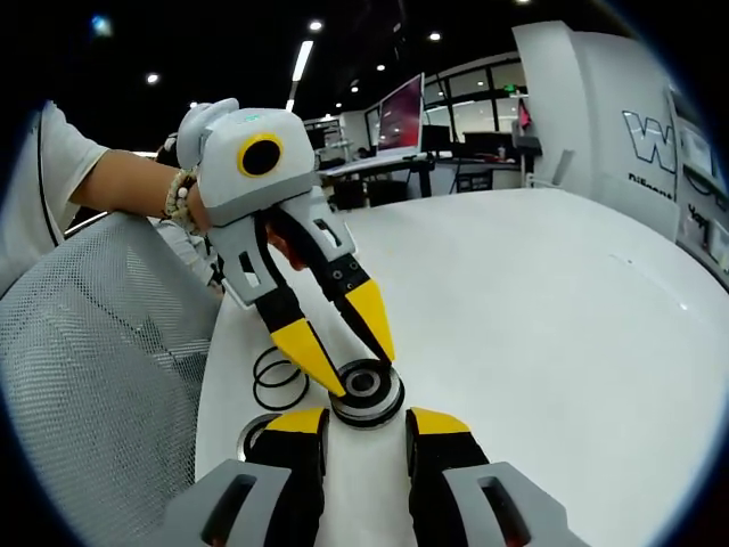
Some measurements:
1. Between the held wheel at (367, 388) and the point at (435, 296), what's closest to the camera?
The held wheel at (367, 388).
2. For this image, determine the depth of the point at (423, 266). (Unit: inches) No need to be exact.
11 inches.
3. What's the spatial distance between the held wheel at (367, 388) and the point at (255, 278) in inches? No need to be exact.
4 inches.
